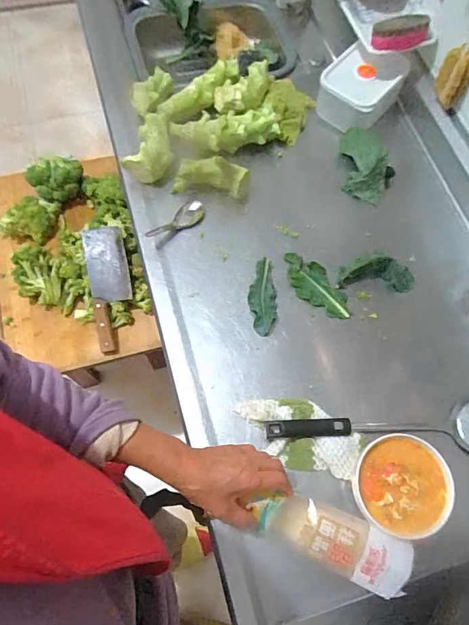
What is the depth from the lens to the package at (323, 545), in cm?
50.4
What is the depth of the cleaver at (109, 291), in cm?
91.6
